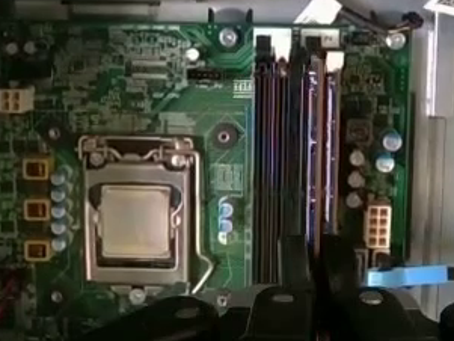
Prompt: From where this photo was taken, how far away is the CPU socket?
[A] 3.5 centimetres [B] 6.9 centimetres [C] 26.1 centimetres [D] 13.4 centimetres
Response: [C] 26.1 centimetres

Prompt: will need to grip the CPU socket, how wide is it
[A] 4.9 centimetres [B] 2.2 centimetres
Response: [A] 4.9 centimetres

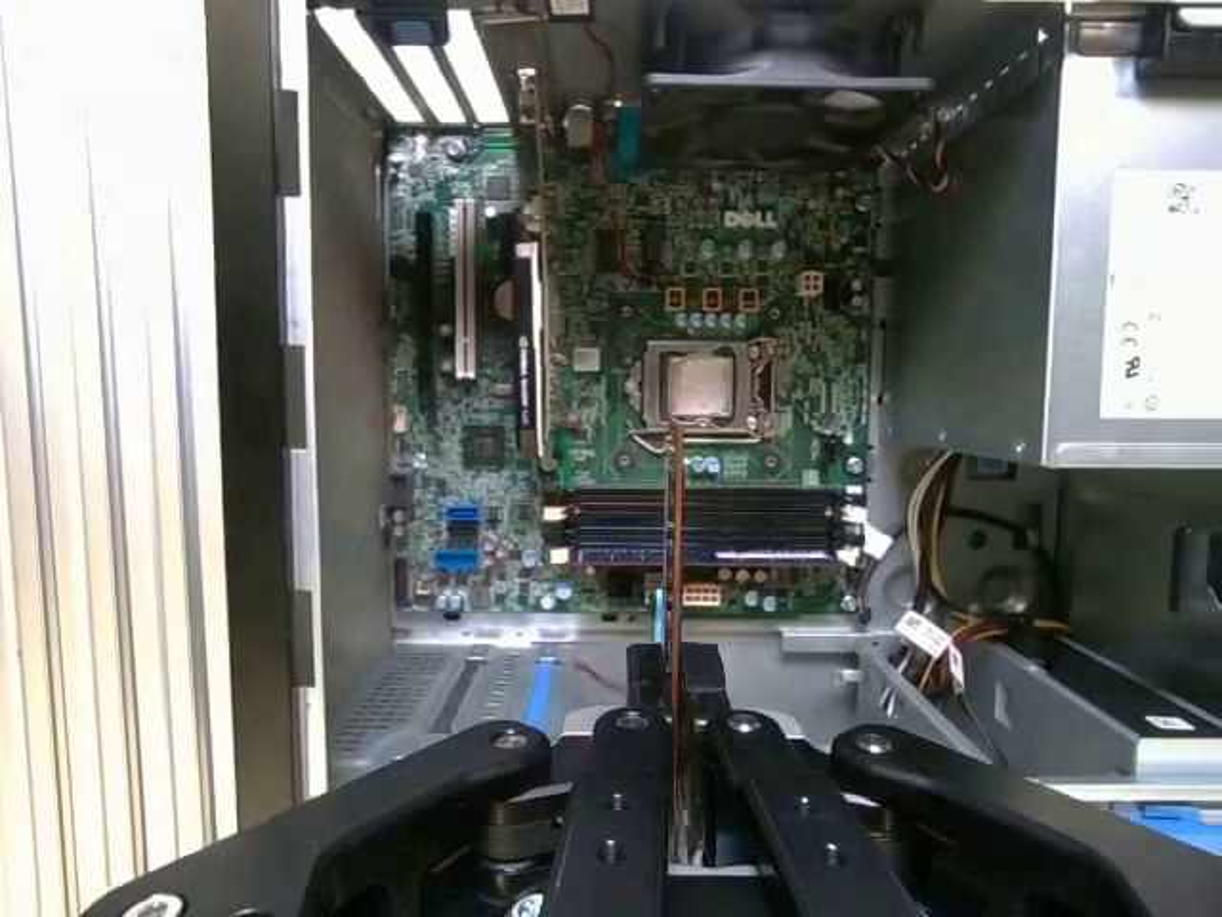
Prompt: From where this photo was taken, how far away is the motherboard?
[A] 134.7 centimetres [B] 71.7 centimetres [C] 38.2 centimetres
Response: [C] 38.2 centimetres

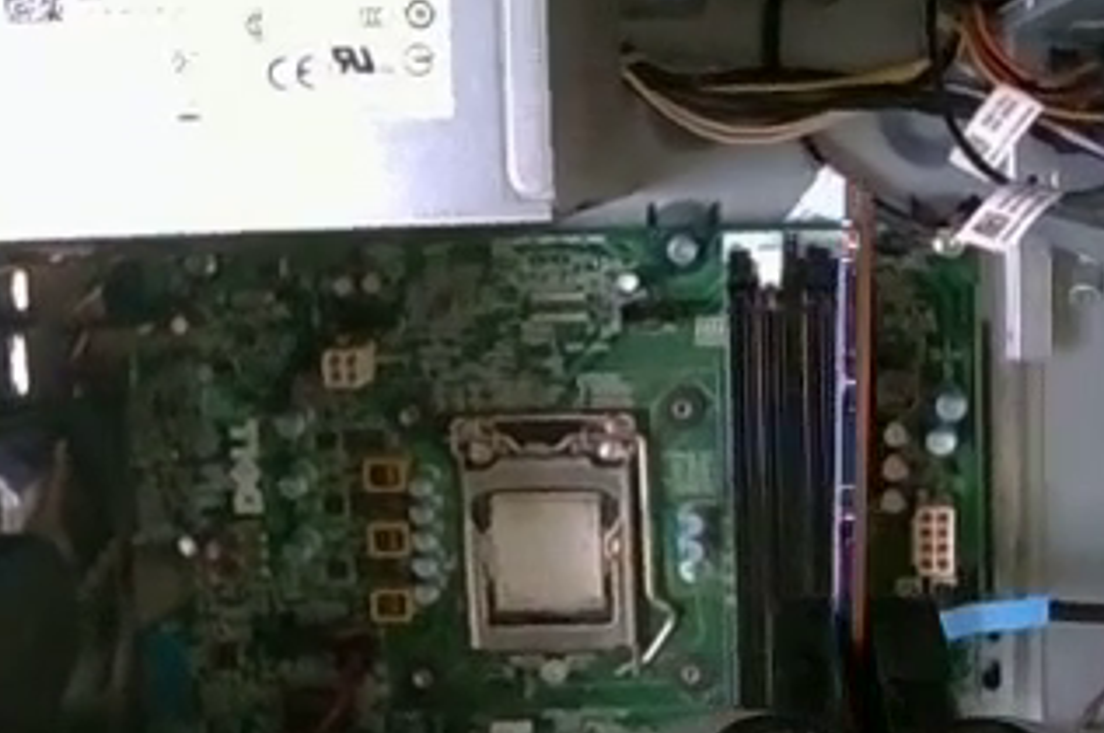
Prompt: From where this photo was taken, how far away is the CPU socket?
[A] 20.6 centimetres [B] 11.2 centimetres [C] 37.7 centimetres
Response: [C] 37.7 centimetres

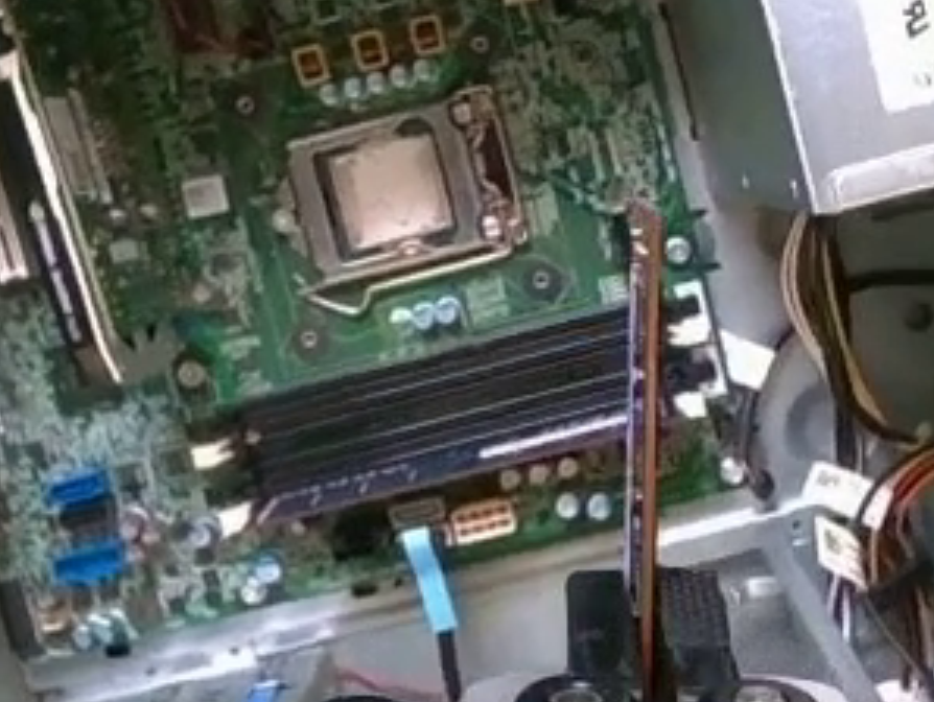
Prompt: From where this photo was taken, how far away is the motherboard?
[A] 333.0 centimetres [B] 162.3 centimetres [C] 38.5 centimetres [D] 79.1 centimetres
Response: [C] 38.5 centimetres

